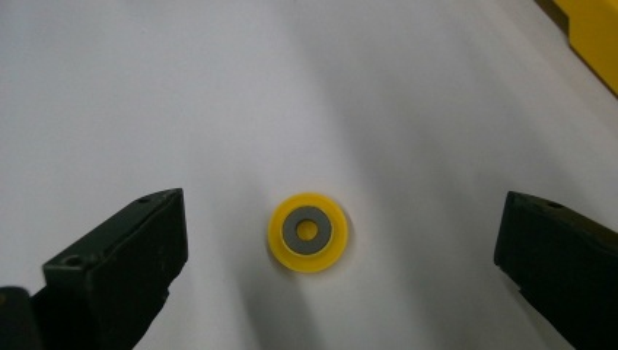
**Question:** Between the yellow disc at column 308, row 232 and the surface at column 365, row 70, what's the distance? Say it as you would aloud.
**Answer:** eight centimetres

**Question:** I'd like the distance from the camera to the yellow disc at column 308, row 232. Say it as you would aloud.
**Answer:** twelve centimetres

**Question:** Is the separation between the surface at column 346, row 83 and the camera under 30 centimetres? Write 1 for yes and 0 for no.
**Answer:** 1

**Question:** How far away from the viewer does the surface at column 149, row 161 sit? Say it as you would aloud.
**Answer:** fourteen centimetres

**Question:** Which is the more distant of the surface at column 302, row 64 and the surface at column 337, row 181?
**Answer:** the surface at column 302, row 64

**Question:** Give the 3D distance separating the surface at column 91, row 232 and the surface at column 346, row 83. Say it as you would aloud.
**Answer:** twelve centimetres

